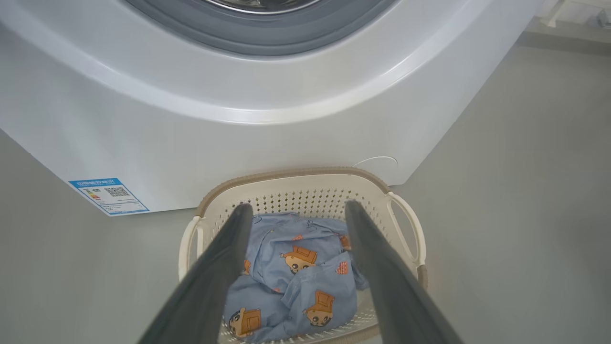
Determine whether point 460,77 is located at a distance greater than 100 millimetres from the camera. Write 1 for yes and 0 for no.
1
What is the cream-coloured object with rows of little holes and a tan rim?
It is a plastic basket with handles on its sides.
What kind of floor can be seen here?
It is a plain, smooth grey floor.
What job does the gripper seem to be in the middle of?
It seems to be doing laundry, reaching toward blue bear-patterned clothing in front of a washing machine.
